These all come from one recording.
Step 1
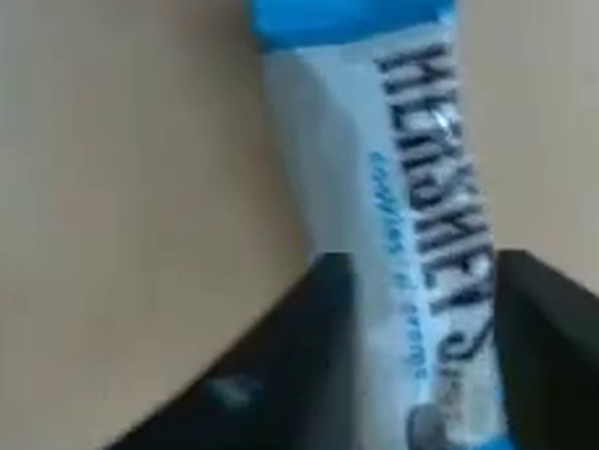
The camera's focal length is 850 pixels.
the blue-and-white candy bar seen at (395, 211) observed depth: 12.9 cm
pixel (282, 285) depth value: 13.9 cm
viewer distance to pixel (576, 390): 7.7 cm
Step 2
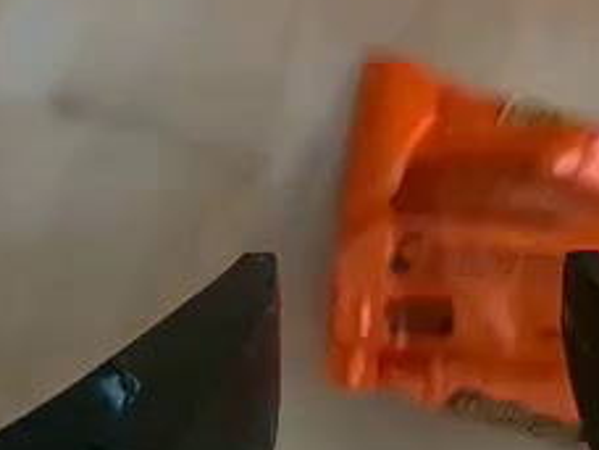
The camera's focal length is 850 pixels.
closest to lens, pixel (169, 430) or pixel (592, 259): pixel (169, 430)
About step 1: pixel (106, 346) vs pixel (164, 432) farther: pixel (106, 346)
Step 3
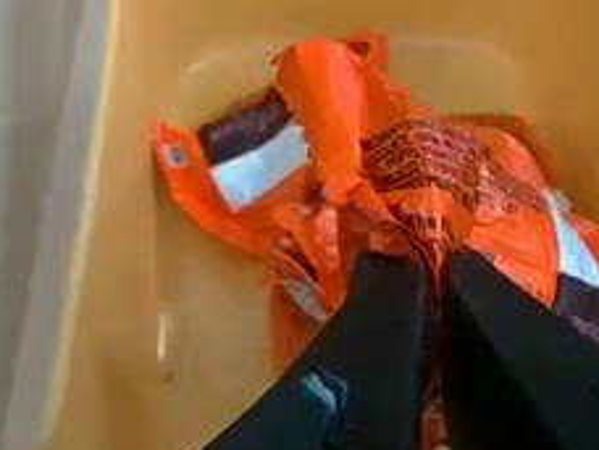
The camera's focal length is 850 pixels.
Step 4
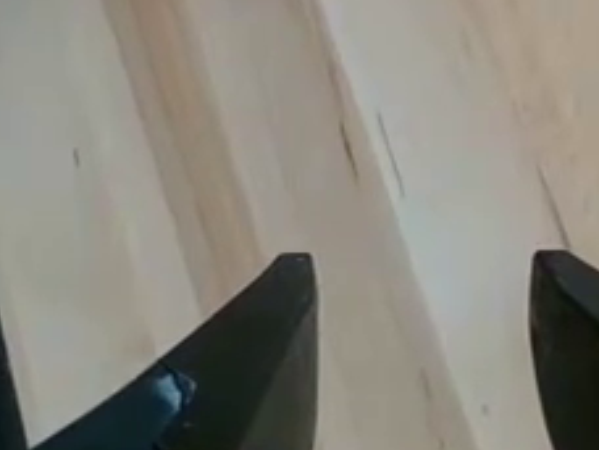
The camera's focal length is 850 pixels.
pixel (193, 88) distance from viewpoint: 28.9 cm
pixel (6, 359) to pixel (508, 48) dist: 19.4 cm
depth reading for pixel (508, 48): 25.7 cm
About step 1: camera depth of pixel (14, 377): 13.1 cm
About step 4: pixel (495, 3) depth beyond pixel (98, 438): 19.6 cm
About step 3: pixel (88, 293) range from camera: 18.9 cm
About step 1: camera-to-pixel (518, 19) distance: 14.2 cm
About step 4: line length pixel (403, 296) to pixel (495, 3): 9.5 cm
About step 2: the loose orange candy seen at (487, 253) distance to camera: 12.0 cm
